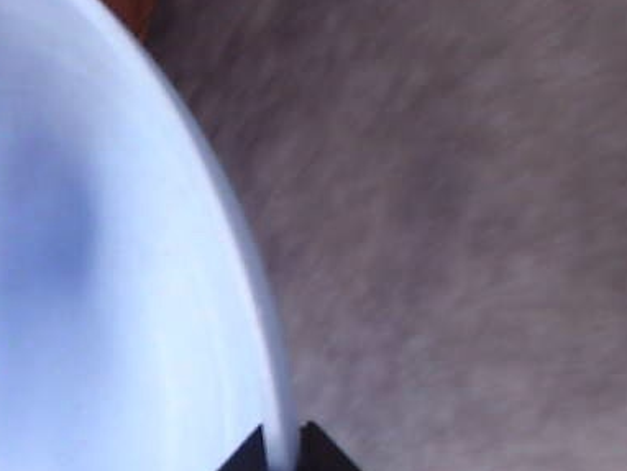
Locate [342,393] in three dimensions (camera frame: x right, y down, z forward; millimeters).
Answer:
(9, 51, 241)

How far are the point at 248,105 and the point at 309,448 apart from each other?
18.2 centimetres

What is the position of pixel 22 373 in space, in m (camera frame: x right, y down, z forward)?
(-0.069, 0.033, 0.173)

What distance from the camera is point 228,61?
280 mm

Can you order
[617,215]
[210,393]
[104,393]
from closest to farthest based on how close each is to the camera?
[210,393]
[104,393]
[617,215]

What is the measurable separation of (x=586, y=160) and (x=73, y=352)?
0.144m

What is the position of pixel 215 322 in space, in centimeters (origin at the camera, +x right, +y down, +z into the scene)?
(-1.8, 1.6, 13.3)

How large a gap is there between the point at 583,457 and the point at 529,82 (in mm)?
105

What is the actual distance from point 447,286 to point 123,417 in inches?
4.34

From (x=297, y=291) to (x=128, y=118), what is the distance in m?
0.128

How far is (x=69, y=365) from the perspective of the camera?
0.164 meters

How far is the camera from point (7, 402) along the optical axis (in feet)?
0.579

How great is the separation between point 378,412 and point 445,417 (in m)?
0.022

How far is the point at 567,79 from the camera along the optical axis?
0.213 m

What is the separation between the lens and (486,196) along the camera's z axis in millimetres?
222

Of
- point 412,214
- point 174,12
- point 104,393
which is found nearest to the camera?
point 104,393

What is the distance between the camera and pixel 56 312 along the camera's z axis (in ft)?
0.543

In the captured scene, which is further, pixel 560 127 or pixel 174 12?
pixel 174 12

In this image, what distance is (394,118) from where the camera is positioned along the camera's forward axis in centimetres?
24.0

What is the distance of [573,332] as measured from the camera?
0.205 metres

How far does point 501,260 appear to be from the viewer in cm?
21.8

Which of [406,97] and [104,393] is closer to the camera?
[104,393]

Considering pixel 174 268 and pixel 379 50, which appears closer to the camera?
pixel 174 268
